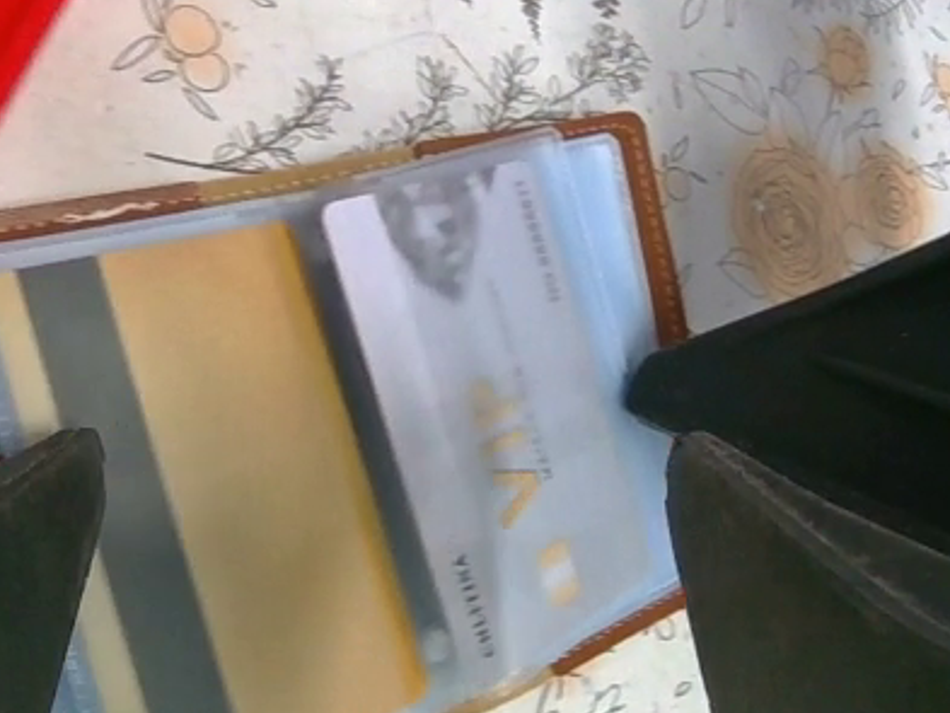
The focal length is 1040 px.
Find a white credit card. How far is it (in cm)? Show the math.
Pixel: (491, 400)
Edges: (425, 179), (572, 644)
Size in pixels = √((572 - 425)² + (644 - 179)²) = 488 px
True size ≈ 8.9 cm
Depth = focal length · true size / size in pixels = 1040 · 8.9 / 488 = 19.0 cm
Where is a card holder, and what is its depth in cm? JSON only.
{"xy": [206, 303], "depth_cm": 16.9}
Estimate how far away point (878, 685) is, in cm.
8.5
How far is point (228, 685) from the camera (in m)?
0.158
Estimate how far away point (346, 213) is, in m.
0.179
